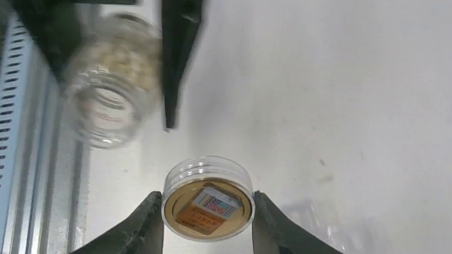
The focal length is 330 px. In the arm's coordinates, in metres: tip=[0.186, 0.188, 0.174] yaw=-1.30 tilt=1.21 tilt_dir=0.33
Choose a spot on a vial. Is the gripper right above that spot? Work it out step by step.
Vial: pixel (208, 205)
Going straight down, the gripper lands at: (210, 200)
Offset right in the picture ≈ 0.001 m
Offset up in the picture ≈ -0.004 m
Picture right, in the arm's axes = (cos(yaw), sin(yaw)) = (cos(-1.30), sin(-1.30)) = (0.267, -0.964)
Picture up, in the arm's axes = (-sin(yaw), cos(yaw)) = (0.964, 0.267)
Move = offset right * picture right + offset up * picture up = 0.001 * (0.267, -0.964) + (-0.004) * (0.964, 0.267) = (-0.004, -0.002) m
Goal = tip + move = (0.186, 0.188) + (-0.004, -0.002) = (0.182, 0.186) m
Length of the move = sqrt((-0.004)^2 + (-0.002)^2) = 0.004 m
Lined up (within 0.02 m)? 0.004 < 0.02, so yes
